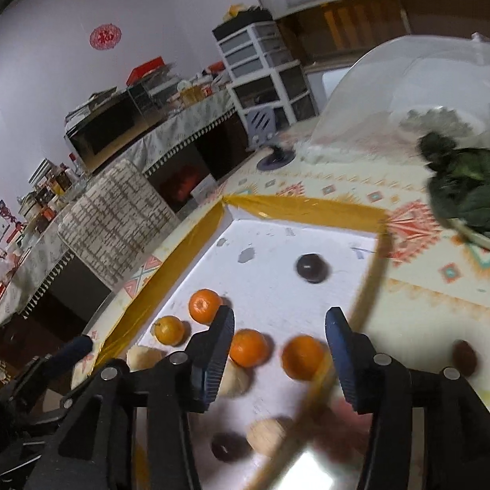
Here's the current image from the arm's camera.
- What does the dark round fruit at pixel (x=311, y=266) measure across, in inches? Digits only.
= 1.3
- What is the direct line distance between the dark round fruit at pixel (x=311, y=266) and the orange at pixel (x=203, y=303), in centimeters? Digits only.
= 11.0
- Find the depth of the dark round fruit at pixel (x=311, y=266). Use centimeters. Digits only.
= 22.4
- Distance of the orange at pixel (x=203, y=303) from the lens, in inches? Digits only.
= 8.9
